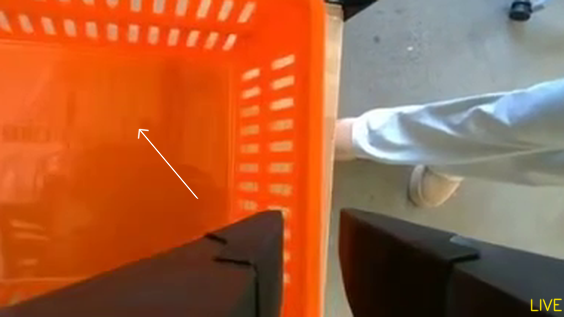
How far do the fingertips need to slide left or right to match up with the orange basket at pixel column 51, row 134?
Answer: 92 mm left
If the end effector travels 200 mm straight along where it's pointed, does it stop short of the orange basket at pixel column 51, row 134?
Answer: no
